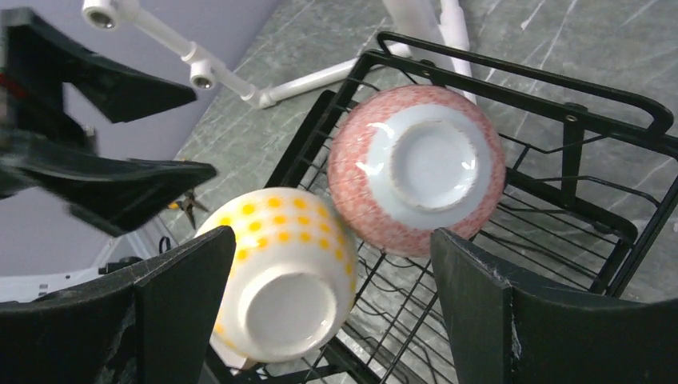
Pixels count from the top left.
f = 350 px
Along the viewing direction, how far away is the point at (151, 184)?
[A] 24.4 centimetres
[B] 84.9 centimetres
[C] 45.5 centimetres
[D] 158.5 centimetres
[A]
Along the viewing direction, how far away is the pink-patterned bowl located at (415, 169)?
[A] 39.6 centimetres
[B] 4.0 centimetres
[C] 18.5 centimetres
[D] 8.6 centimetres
[C]
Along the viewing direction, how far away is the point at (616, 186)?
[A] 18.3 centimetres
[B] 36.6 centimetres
[B]
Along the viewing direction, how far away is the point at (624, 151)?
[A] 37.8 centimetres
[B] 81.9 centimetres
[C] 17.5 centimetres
[A]
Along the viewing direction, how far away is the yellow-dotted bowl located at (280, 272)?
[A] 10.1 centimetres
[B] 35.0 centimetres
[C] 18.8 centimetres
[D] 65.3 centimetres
[C]
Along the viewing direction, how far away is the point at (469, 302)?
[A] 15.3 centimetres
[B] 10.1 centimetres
[B]
